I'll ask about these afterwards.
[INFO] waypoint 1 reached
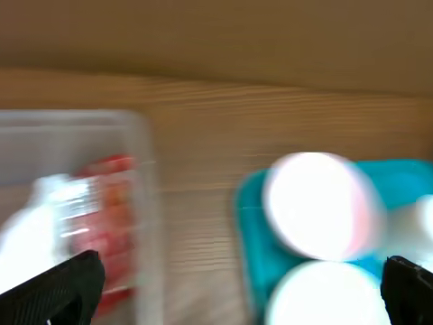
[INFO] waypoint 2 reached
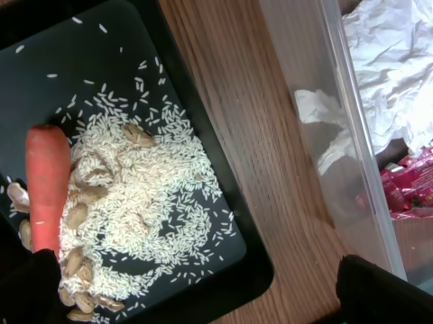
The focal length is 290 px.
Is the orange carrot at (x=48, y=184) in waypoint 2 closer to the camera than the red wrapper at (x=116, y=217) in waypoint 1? yes
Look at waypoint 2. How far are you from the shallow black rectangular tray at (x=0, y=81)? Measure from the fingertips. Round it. 8 inches
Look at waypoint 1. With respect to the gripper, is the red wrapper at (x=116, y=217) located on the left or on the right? left
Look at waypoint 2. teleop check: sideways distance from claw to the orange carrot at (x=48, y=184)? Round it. left: 4 inches
